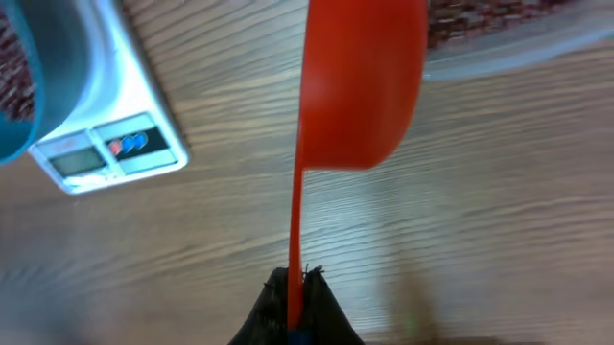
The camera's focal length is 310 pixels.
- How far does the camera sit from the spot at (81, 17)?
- 22.4 centimeters
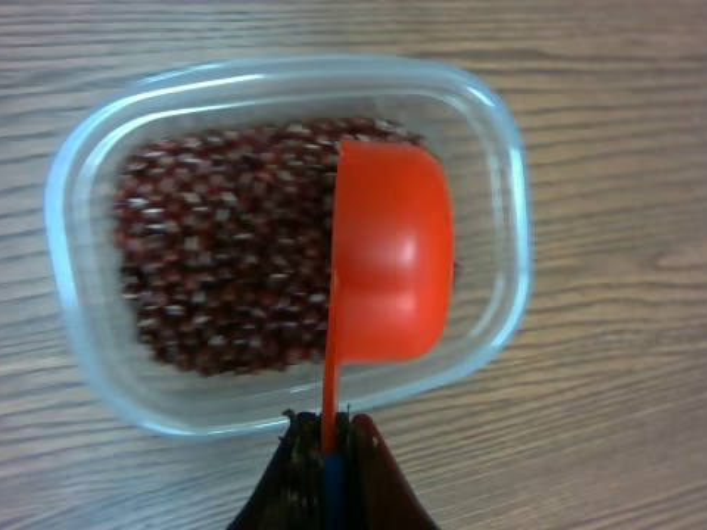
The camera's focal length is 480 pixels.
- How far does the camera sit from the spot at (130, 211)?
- 16.8 centimeters
